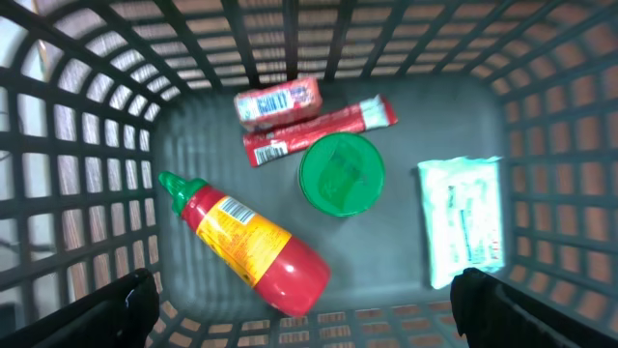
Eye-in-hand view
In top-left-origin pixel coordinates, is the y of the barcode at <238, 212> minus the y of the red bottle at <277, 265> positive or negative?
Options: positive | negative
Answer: negative
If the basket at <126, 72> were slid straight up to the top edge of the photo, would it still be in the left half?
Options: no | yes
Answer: yes
